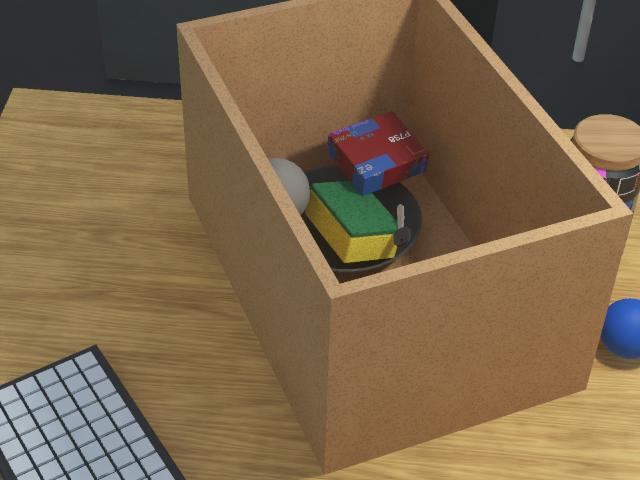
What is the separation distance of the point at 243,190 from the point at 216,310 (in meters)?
0.167

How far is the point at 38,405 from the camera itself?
1.080m

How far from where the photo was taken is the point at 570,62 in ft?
9.559

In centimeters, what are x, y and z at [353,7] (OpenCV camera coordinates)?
(3.3, -22.8, 120.5)

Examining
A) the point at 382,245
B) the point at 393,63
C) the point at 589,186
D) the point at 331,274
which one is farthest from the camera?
the point at 393,63

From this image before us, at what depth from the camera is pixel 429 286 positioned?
0.936 meters

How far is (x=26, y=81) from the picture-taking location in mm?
2816

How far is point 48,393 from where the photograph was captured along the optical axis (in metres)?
1.089

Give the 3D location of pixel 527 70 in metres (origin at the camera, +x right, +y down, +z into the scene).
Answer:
(0.488, -0.399, 2.887)

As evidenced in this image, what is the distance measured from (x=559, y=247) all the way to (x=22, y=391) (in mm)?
487

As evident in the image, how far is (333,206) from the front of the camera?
1.197 meters

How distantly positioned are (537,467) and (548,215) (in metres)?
0.220

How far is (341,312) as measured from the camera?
0.916m

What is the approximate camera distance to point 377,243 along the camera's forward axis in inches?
46.72

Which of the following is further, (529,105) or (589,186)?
(529,105)

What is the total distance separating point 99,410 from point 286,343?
0.176m
